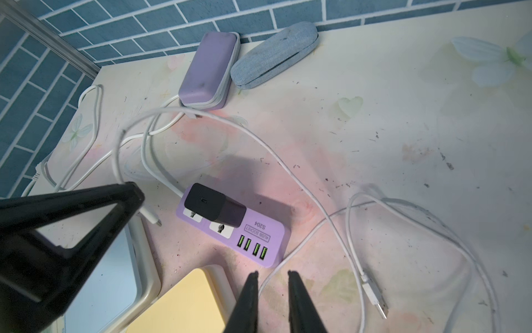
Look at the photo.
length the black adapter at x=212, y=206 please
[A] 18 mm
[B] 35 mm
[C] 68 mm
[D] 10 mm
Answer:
[C]
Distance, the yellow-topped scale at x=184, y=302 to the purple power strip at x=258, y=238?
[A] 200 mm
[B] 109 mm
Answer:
[B]
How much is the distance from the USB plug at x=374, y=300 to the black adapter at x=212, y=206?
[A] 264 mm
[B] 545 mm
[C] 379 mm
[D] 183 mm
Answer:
[D]
